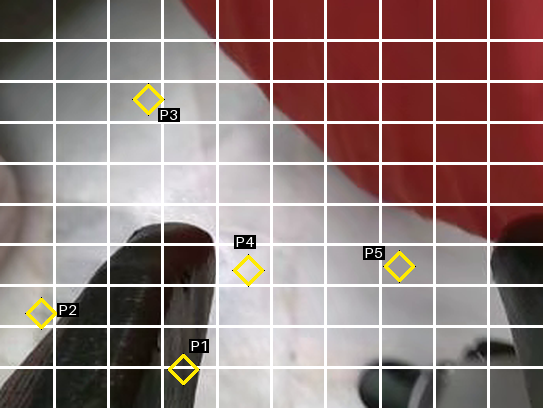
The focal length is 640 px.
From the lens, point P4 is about 73.5 centimetres away.
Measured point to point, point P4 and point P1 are 65.8 centimetres apart.
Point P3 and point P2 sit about 29.1 centimetres from each other.
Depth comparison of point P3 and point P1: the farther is point P3.
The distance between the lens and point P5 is 70.5 centimetres.
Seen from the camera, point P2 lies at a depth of 77.6 centimetres.
